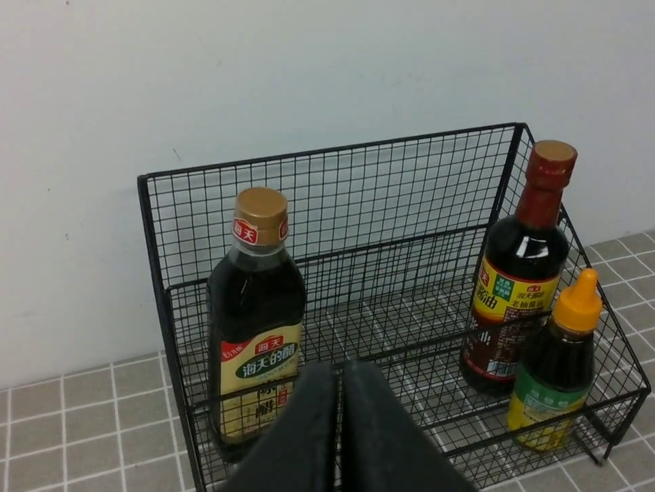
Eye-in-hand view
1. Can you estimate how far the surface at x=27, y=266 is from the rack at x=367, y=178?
32.0 centimeters.
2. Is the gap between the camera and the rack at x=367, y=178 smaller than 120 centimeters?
Yes.
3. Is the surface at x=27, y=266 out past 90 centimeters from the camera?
No.
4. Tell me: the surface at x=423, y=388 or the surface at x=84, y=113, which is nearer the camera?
The surface at x=84, y=113.
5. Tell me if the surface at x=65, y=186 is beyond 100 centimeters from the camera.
No.
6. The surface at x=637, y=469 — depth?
58.1 centimeters.
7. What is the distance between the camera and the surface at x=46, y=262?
54.0 centimeters.
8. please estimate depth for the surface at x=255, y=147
54.5 centimeters.
